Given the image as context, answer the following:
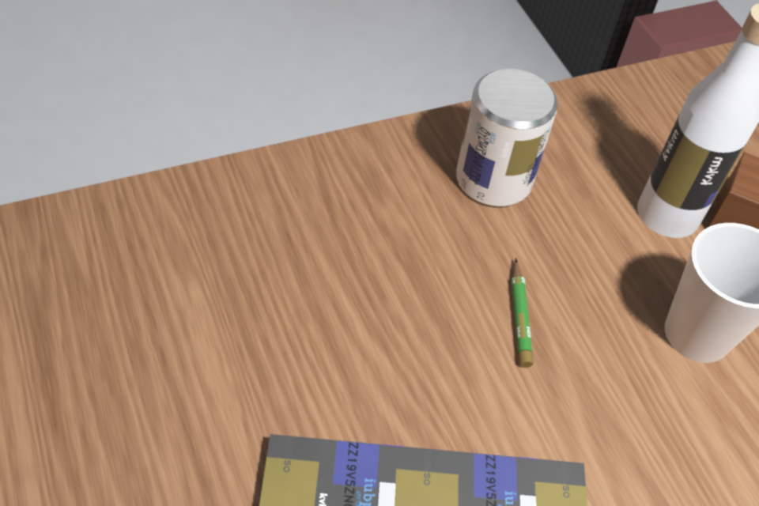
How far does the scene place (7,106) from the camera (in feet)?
6.876

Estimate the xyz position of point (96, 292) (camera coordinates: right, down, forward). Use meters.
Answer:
(-0.237, 0.033, 0.753)

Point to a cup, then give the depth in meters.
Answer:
[706,310], 0.697 meters

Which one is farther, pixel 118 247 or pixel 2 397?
pixel 118 247

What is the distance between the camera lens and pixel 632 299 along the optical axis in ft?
2.596

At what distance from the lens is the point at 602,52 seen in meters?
2.148

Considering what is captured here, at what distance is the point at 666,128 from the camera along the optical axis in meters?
0.926

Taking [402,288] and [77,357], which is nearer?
[77,357]

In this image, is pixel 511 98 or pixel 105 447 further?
pixel 511 98

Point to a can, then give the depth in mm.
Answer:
(505, 136), 767 mm

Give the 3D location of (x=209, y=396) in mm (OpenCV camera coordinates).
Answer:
(-133, 112, 704)

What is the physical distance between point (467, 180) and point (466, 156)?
2.6cm

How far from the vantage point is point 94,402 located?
69.4cm

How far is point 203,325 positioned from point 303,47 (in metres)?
1.664

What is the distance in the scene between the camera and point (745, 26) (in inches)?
26.80

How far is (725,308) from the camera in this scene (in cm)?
68.1

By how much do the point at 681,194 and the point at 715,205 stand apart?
93 millimetres

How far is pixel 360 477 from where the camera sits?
659 millimetres

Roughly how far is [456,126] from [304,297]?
25.8 centimetres
